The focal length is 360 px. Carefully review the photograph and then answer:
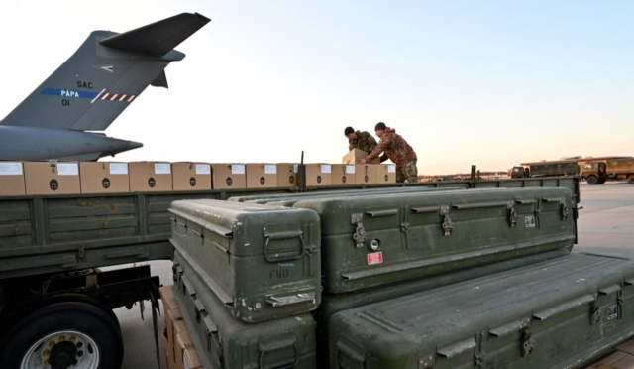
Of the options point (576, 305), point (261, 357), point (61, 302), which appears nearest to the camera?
point (261, 357)

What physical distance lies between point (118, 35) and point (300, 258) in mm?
6478

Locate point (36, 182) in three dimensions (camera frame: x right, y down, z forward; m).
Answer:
(-2.94, -0.03, 3.78)

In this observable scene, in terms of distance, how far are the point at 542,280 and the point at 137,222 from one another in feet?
13.2

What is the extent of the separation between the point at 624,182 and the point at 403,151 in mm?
45043

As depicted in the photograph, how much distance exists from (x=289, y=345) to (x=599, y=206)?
813 inches

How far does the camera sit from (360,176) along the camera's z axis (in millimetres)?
6277

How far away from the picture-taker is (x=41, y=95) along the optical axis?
6555mm

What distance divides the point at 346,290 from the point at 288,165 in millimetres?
3582

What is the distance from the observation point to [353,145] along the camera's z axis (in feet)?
27.8

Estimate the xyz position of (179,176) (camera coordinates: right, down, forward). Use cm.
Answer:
(-176, -11, 463)

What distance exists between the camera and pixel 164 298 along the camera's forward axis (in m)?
3.75

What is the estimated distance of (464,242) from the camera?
8.68ft

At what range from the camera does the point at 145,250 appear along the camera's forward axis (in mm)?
4227

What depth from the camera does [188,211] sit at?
9.73ft

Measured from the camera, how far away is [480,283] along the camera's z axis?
8.27ft

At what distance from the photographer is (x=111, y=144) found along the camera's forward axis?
704cm

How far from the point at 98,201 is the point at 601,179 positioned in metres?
44.4

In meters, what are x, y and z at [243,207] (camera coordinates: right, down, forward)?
(-0.46, 0.15, 2.26)

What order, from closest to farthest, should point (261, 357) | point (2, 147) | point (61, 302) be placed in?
point (261, 357) < point (61, 302) < point (2, 147)

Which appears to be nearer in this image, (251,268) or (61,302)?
(251,268)

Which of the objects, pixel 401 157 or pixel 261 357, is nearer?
pixel 261 357

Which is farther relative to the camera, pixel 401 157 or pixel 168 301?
pixel 401 157
